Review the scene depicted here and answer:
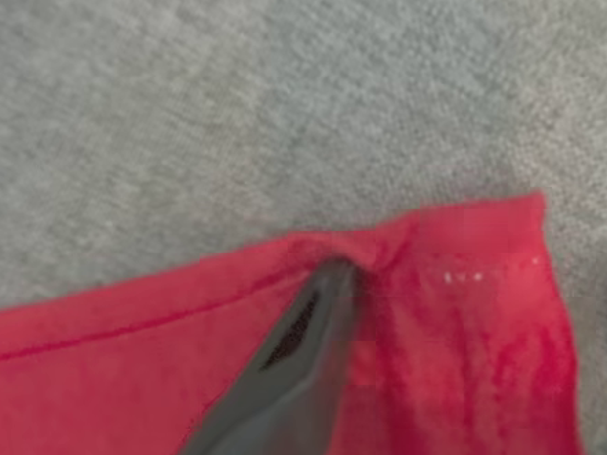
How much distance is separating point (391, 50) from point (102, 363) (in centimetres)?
6.1

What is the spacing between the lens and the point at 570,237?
0.291ft

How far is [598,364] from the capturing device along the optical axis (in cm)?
9.2

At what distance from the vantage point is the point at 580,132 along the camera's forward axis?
8.7cm

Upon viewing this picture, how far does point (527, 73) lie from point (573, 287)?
0.031 m

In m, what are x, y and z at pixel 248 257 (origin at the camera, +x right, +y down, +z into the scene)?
(-0.007, 0.004, 0.099)

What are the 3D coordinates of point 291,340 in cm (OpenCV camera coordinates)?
(-0.1, 1.4, 8.8)

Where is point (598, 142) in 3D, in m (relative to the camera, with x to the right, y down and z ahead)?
(0.040, -0.012, 0.086)

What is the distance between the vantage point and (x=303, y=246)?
0.317 ft

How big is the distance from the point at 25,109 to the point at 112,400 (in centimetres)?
4.3

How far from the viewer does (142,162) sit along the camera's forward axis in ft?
0.328

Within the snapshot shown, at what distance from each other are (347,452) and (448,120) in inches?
1.98

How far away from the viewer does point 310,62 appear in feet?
0.305

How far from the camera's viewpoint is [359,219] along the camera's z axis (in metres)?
0.095

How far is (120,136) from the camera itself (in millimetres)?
100

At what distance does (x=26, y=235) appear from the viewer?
0.105 meters

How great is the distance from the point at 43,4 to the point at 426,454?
81mm

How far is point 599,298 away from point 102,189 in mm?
71
